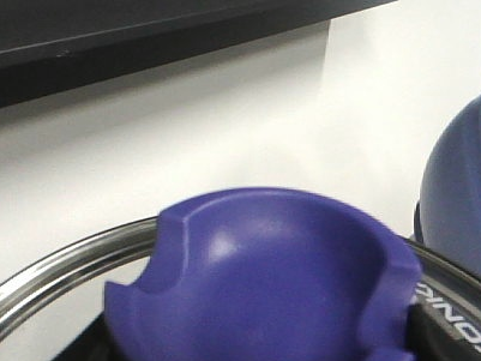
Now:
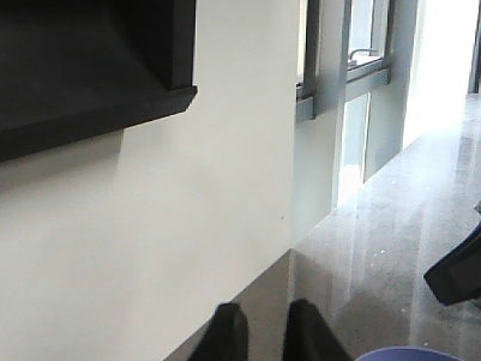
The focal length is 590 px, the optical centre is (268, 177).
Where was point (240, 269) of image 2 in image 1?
hidden
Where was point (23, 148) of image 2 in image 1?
[260, 29]
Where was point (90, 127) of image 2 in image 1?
[316, 11]
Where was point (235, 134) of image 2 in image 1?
[432, 41]
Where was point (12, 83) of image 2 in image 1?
out of view
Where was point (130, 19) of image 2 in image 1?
out of view
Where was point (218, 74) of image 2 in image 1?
out of view
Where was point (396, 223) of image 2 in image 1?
out of view
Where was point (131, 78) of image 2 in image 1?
out of view
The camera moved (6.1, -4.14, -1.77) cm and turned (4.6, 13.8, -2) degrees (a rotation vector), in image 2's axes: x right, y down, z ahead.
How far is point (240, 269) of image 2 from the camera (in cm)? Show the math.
Match in image 1: hidden, so can't triangulate
Estimated depth ~ 78.9 cm
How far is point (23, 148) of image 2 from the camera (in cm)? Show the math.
Match in image 1: (260, 29)
Lens distortion: small
Without the rotation = (260, 29) rotated by (-4.6, -13.8, 2) degrees = (120, 72)
Shift in x = 120 - 23 = 97 px
Pixels from centre = 120 - 268 = -148 px
Depth = (focal length * move right - pixels from centre * move ahead) / shift = (590 * 6.1 - (-148) * (-1.77)) / 97 = (3599 - 261.96) / 97 = 3337.04 / 97 = 34.4 cm
